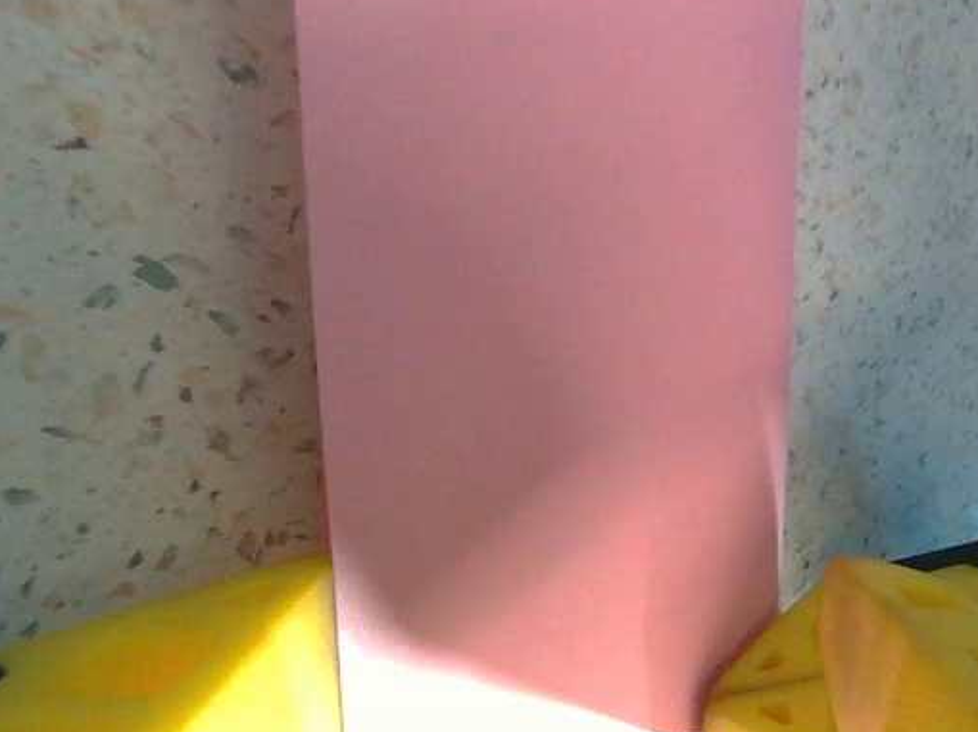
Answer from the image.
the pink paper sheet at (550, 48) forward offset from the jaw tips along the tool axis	4 cm
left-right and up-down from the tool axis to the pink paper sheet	left 1 cm and up 6 cm
